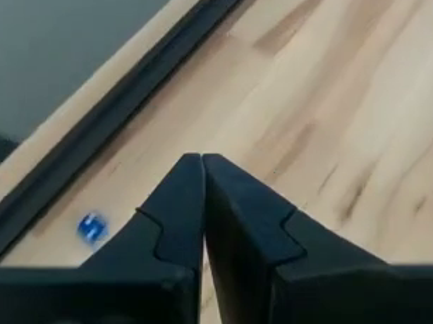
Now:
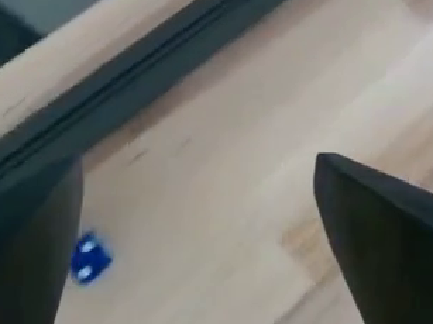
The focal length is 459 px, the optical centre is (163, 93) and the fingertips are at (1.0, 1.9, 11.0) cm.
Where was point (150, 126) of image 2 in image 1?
[117, 151]
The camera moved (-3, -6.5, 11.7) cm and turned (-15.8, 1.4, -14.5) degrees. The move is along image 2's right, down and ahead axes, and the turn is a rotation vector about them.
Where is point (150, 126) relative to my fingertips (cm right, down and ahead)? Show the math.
Match in image 1: (117, 151)
Lens distortion: small
Corrected for the turn = (117, 151) rotated by (15.8, -1.4, 14.5) degrees = (108, 10)
Parallax in y = 10 - 126 = -116 px
Pixels from centre = 10 - 93 = -83 px
Depth = (focal length · move down - pixels from centre · move ahead) / parallax = (459 · (-6.5) - (-83) · 11.7) / (-116) = (-2983.5 - (-971.1)) / (-116) = -2012.4 / (-116) = 17.3 cm
Right of the camera = (x - centre x) · depth / focal length = (150 - 163) · 17.3 / 459 = -0.5 cm
Down from the camera = (y - centre y) · depth / focal length = (126 - 93) · 17.3 / 459 = 1.2 cm
From the fingertips = (right, down, depth) - fingertips = (-0.5, 1.2, 17.3) - (1.0, 1.9, 11.0) = (-1.5, -0.7, 6.3) cm
Between the fingers? no
